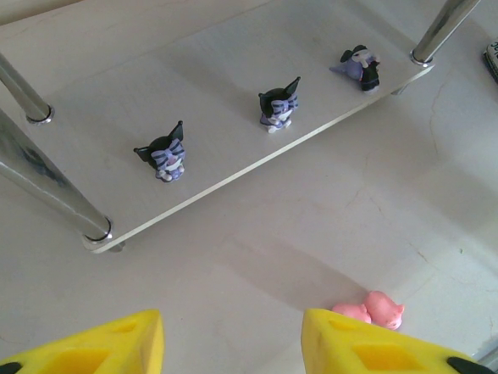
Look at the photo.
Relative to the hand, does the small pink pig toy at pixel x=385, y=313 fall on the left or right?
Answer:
Right.
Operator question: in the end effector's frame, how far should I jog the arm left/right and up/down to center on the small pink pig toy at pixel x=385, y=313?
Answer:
Right 17.1 centimetres / down 19.6 centimetres.
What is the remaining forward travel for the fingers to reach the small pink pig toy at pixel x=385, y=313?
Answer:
Approx. 20.7 centimetres.
